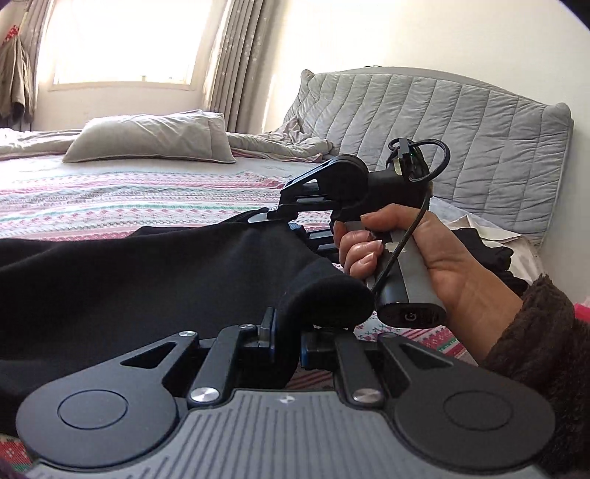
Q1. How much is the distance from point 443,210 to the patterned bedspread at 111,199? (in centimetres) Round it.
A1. 98 centimetres

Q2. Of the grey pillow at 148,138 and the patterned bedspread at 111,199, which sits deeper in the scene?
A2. The grey pillow

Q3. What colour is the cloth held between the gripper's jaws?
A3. The cloth is black.

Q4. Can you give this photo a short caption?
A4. Handling fabric with hand-held grippers in a bedroom

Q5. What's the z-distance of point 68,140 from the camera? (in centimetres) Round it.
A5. 78 centimetres

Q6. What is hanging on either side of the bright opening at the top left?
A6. Curtains

